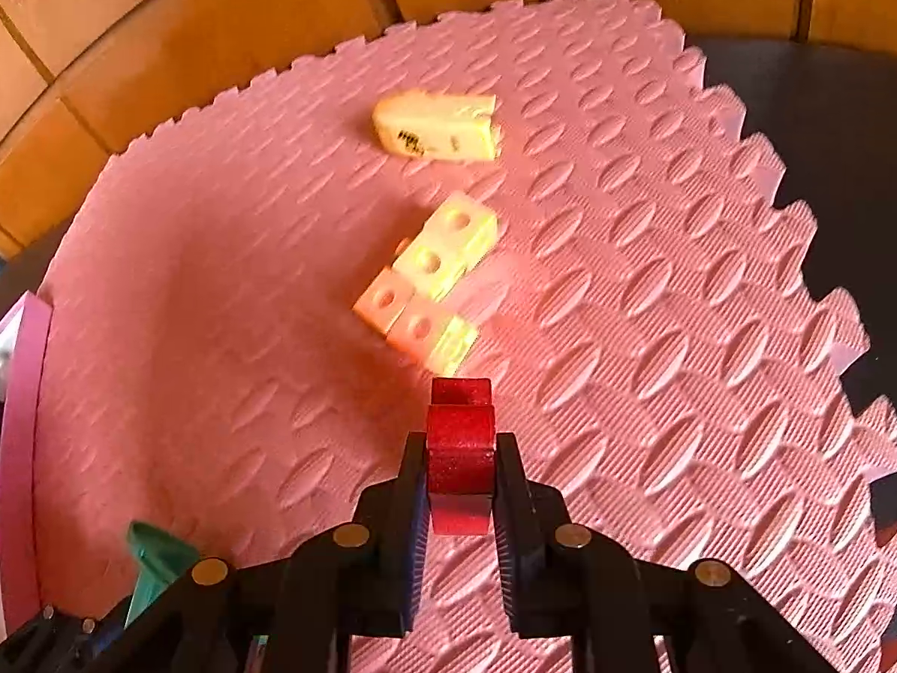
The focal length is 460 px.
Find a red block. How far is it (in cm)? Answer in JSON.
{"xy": [446, 390], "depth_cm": 11.8}
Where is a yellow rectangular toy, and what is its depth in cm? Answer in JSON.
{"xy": [413, 122], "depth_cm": 20.3}
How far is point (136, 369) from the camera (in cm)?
21.0
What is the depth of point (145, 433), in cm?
18.6
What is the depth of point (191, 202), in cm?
27.5
